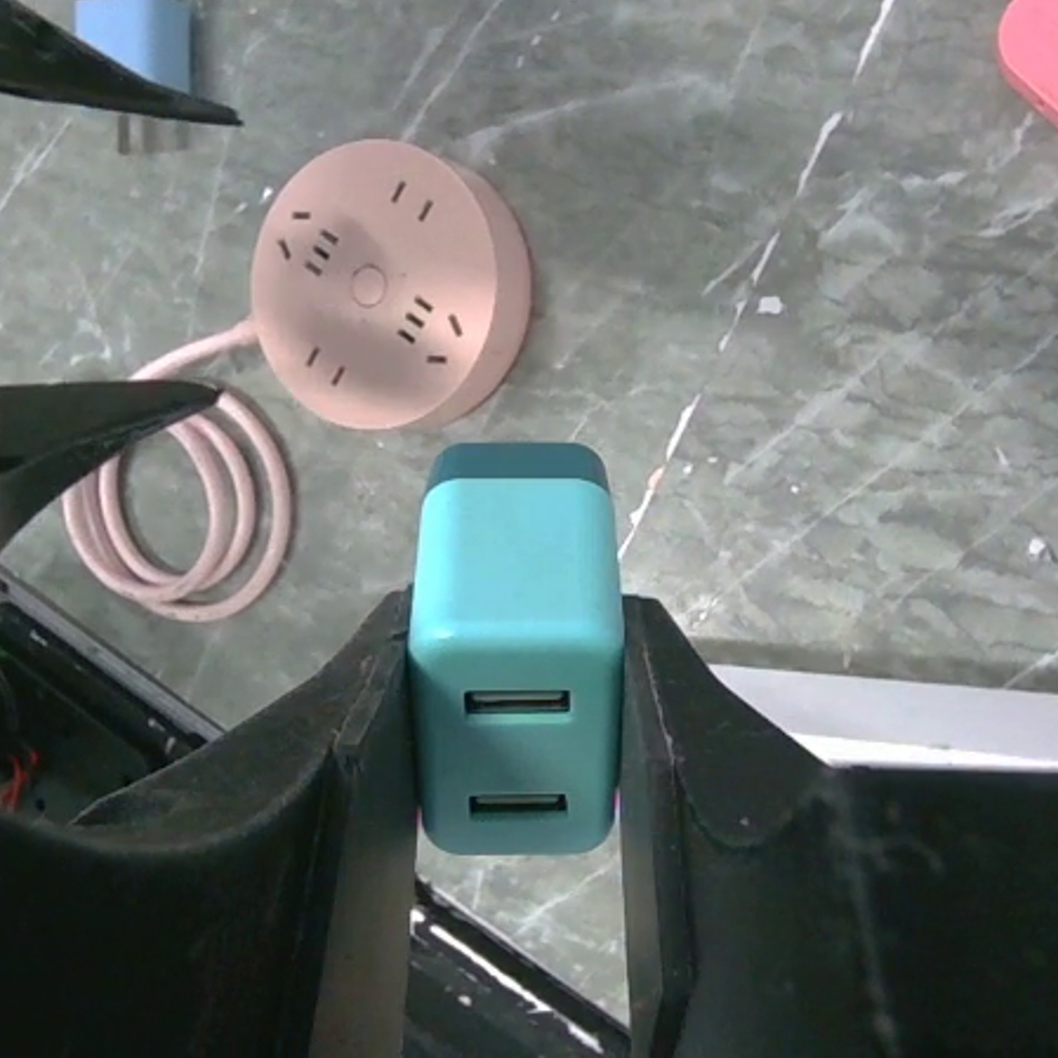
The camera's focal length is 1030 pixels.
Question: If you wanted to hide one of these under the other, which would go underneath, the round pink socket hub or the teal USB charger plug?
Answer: the teal USB charger plug

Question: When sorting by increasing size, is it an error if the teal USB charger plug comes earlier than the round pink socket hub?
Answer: no

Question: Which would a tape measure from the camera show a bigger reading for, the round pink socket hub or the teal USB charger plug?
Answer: the round pink socket hub

